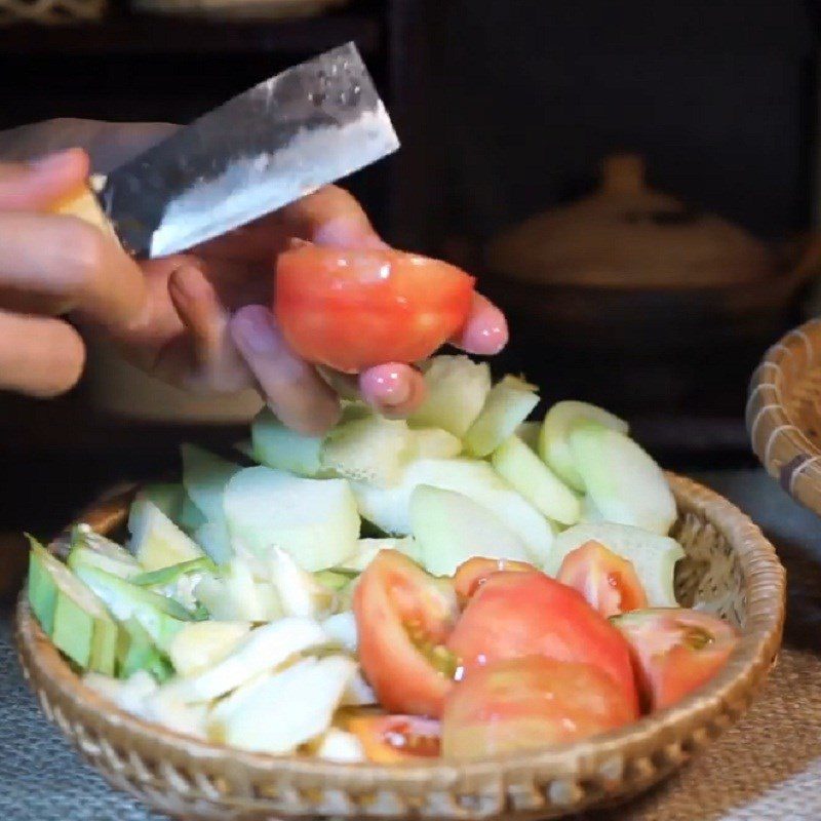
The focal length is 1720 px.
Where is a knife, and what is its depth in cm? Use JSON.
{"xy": [250, 156], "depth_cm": 60.0}
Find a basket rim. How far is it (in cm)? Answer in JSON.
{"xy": [520, 763], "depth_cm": 48.3}
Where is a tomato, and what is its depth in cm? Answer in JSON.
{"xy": [366, 305], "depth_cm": 59.1}
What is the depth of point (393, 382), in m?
0.61
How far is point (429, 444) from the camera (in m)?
0.67
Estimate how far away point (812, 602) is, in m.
0.69
